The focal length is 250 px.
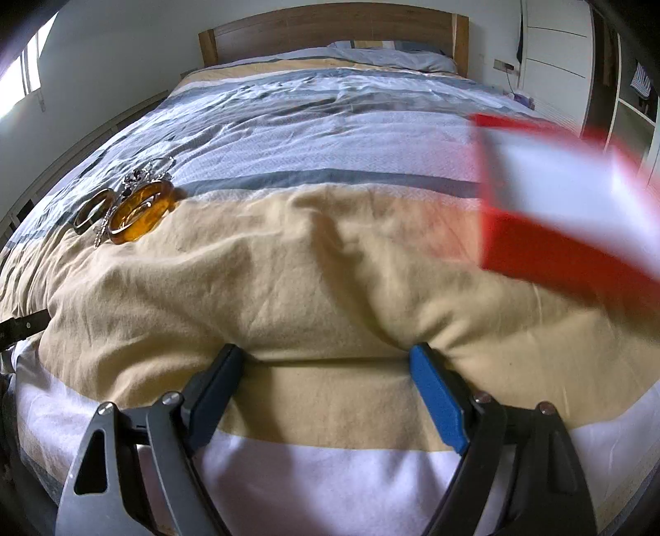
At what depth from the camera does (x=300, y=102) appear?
1.212 ft

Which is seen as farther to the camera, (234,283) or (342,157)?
(342,157)

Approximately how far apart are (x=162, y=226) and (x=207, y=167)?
9.6cm

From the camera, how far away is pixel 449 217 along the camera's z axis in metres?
0.148

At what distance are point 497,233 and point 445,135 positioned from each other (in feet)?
0.653

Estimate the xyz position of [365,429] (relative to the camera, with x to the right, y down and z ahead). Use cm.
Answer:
(1.5, 5.9, 8.5)

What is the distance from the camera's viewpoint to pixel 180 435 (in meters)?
0.052

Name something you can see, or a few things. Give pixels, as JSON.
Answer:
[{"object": "wooden headboard", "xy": [330, 30]}]

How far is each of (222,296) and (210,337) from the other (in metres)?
0.021

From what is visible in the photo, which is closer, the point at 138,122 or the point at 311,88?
the point at 311,88

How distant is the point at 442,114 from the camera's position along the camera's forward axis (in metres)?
0.283

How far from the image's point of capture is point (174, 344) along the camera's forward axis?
10.2 centimetres

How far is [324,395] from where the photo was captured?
0.095 metres

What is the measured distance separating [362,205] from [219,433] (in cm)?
14.8

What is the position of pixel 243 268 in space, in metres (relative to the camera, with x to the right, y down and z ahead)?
(-0.041, -0.004, 0.122)

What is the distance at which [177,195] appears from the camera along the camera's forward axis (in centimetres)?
18.9

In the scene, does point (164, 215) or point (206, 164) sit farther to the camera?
point (206, 164)

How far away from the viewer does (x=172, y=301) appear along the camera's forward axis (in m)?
0.111
